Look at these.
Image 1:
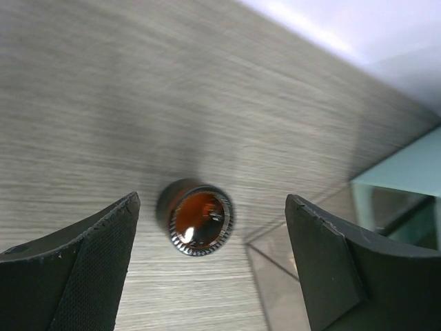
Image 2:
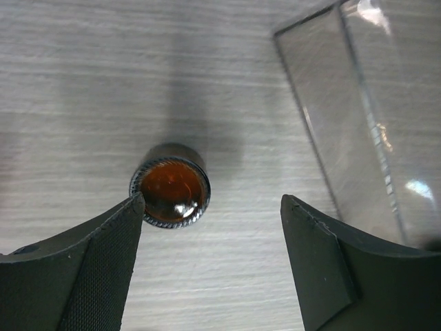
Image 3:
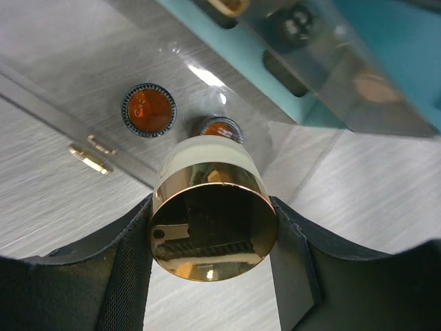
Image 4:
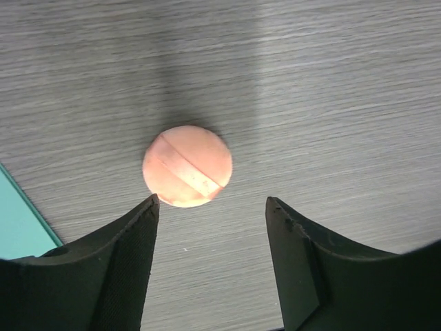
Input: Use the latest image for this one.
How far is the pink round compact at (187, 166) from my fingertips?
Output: 33 mm.
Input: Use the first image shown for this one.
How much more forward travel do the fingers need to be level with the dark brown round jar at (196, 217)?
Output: 9 mm.
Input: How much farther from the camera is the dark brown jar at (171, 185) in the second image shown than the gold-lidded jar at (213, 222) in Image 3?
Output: 46 mm.
